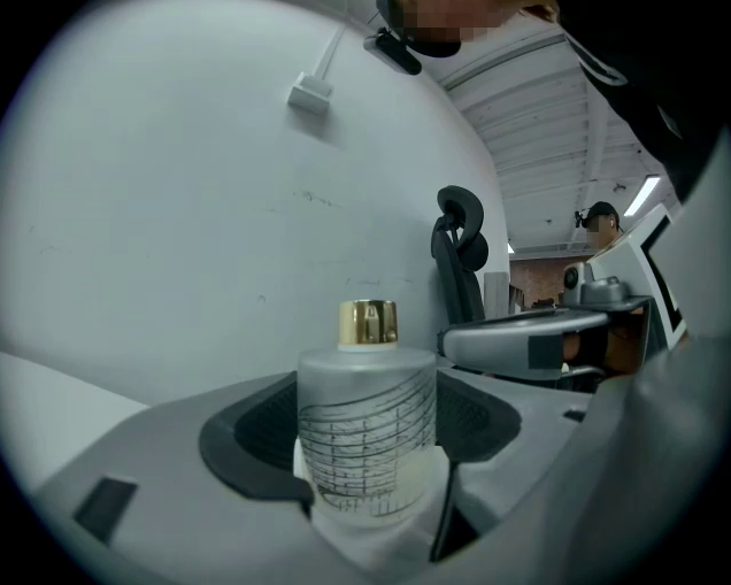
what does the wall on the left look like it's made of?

It looks like painted drywall or plaster, white with some scuff marks.

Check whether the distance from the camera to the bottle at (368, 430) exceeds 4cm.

Yes

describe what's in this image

A fisheye view of a frosted bottle with a shiny gold cap held between grey and black gripper parts, with a scuffed white wall, a black office-style chair and two people wearing headgear in the background.

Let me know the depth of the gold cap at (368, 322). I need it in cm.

7.5

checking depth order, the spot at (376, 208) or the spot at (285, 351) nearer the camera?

spot at (285, 351)

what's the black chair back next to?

It's next to the white wall.

